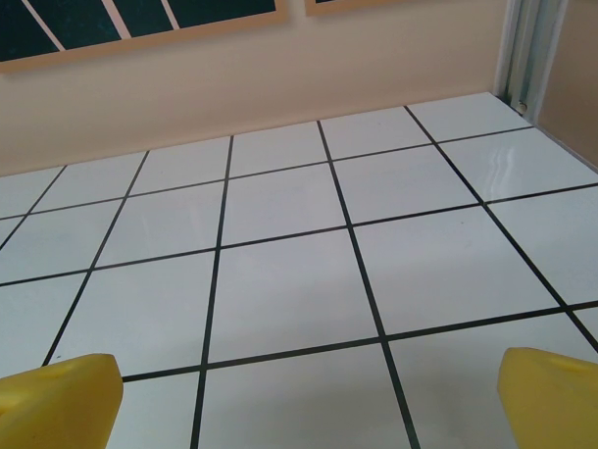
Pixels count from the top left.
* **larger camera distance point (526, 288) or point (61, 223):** point (61, 223)
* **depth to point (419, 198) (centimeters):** 30.5
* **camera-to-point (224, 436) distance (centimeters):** 18.1
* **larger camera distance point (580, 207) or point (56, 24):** point (56, 24)
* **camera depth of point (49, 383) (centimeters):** 7.4
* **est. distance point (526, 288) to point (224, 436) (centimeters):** 18.4
